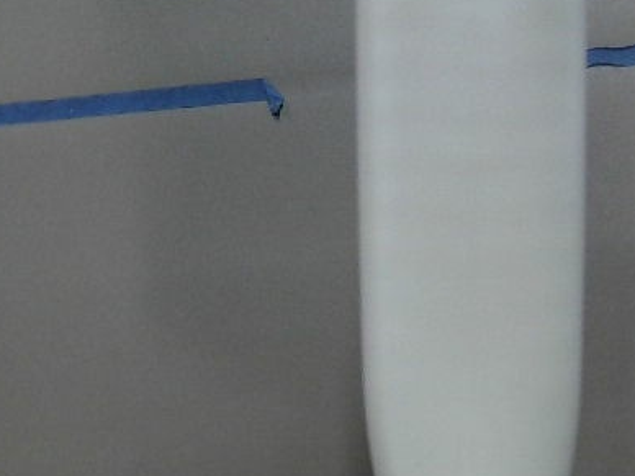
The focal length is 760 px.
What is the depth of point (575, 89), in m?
0.129
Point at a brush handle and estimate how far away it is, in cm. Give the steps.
Position in the image: (472, 48)
Opposite edges: (364, 354), (580, 354)
Size in the image = 580 - 364 = 216 px
Physical size ≈ 3.7 cm
Depth = focal length * physical size / size in the image = 760 * 3.7 / 216 = 13.0 cm
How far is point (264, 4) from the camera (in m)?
0.337
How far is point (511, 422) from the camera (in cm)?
12.5
